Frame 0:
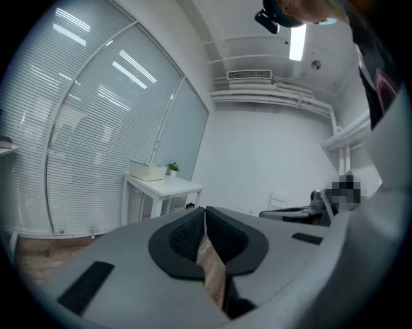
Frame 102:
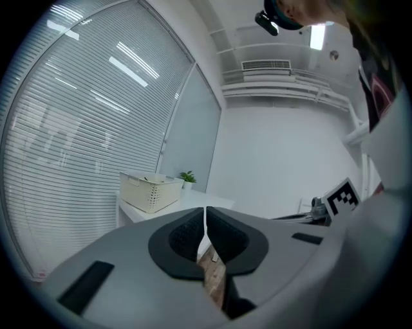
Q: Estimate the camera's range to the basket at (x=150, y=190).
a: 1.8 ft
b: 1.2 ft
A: b
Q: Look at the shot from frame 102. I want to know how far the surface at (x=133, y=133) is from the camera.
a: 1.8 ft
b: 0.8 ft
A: a
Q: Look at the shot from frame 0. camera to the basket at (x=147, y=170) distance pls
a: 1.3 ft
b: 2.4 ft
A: b
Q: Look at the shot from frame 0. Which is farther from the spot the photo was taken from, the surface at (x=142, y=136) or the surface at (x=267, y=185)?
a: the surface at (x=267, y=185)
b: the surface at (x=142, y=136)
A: a
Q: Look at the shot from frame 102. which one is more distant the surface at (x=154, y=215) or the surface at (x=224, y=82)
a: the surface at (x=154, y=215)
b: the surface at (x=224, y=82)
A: b
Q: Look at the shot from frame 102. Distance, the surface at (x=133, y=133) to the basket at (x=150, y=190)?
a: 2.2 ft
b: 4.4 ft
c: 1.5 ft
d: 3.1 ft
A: c
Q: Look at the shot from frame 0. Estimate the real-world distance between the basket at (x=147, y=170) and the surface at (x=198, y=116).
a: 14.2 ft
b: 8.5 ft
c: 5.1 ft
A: c
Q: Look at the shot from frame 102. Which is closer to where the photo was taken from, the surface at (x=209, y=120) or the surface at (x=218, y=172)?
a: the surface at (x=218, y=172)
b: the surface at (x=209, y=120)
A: b
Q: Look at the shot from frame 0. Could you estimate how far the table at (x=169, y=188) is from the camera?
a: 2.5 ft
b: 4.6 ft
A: a
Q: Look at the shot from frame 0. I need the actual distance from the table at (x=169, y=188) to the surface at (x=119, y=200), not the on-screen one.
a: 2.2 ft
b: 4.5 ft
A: a
